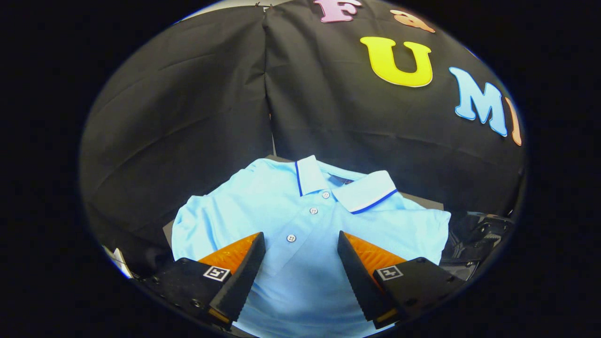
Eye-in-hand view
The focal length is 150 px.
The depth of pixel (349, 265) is 10.1 cm.
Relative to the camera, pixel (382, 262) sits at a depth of 8.2 cm.
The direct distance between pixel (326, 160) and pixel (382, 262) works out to 74.1 cm.
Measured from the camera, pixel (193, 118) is 46.2 cm away.
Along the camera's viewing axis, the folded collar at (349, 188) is 20.4 cm out.
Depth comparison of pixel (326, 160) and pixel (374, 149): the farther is pixel (326, 160).
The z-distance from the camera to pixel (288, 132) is 76.1 cm.
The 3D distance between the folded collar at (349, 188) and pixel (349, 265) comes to 12.3 cm.
